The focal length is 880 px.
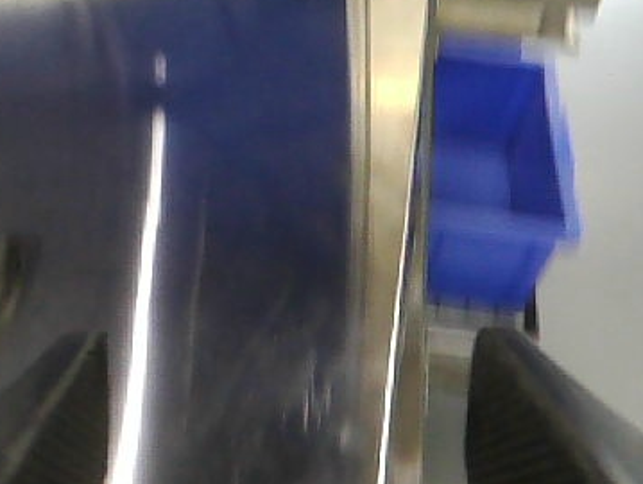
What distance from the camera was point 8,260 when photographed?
0.439 metres

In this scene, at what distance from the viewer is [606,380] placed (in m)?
1.294

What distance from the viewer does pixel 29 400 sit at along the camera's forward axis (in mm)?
95

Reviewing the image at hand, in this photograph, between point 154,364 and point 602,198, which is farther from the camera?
point 602,198

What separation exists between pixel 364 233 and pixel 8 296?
178 millimetres

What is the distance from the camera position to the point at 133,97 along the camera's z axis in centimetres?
53.7

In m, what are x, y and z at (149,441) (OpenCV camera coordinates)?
(-0.072, 0.084, 0.380)

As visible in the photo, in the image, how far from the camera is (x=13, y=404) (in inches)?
3.74

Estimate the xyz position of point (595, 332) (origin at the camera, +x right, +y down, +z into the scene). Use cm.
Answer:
(40.3, 13.2, 134.7)

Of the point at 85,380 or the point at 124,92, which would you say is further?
the point at 124,92

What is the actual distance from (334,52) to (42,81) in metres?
0.186

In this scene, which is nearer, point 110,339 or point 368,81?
point 110,339

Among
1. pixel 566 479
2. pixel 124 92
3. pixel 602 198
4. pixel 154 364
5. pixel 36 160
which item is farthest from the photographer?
pixel 602 198

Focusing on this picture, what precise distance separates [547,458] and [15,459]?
0.174ft

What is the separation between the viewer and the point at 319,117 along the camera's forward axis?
1.690 feet

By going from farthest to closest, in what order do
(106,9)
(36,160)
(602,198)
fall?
(602,198) > (106,9) > (36,160)

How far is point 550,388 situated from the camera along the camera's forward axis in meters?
0.102

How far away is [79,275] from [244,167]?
108mm

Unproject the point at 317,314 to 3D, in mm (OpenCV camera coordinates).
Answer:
(-2, 34, 419)

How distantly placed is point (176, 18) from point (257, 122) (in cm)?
13.1

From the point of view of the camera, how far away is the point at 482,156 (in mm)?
1340

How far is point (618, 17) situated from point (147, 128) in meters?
1.601

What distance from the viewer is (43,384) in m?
0.099
